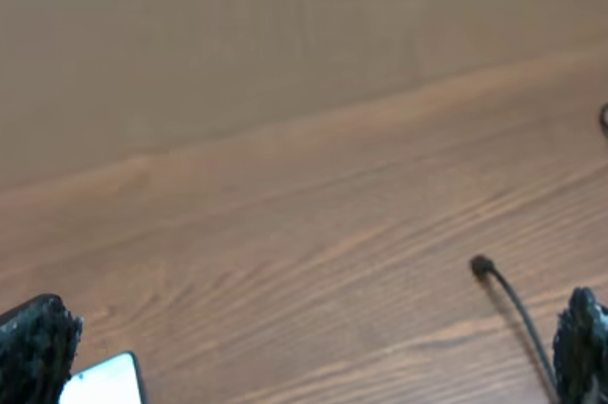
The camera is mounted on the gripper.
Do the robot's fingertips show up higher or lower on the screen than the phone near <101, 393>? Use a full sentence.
In the camera image, the robot's fingertips appear higher than the phone near <101, 393>.
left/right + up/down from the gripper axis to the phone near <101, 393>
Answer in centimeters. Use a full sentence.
The in-plane displacement from the gripper axis to the phone near <101, 393> amounts to 14.8 centimeters to the left and 23.2 centimeters down.
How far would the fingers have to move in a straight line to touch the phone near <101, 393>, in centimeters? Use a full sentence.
The Euclidean distance from the gripper fingertips to the phone near <101, 393> is 32.0 centimeters.
